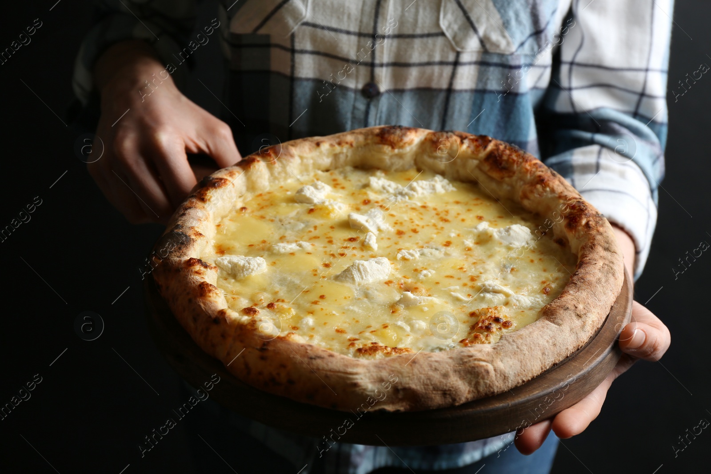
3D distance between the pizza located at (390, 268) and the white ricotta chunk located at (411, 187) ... 11.3 centimeters.
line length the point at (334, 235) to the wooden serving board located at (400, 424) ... 16.4 centimeters.
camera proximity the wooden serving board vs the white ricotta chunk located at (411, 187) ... The wooden serving board.
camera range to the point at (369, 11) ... 68.3 centimeters.
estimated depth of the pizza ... 53.8 centimeters.
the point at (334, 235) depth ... 57.3 centimeters.
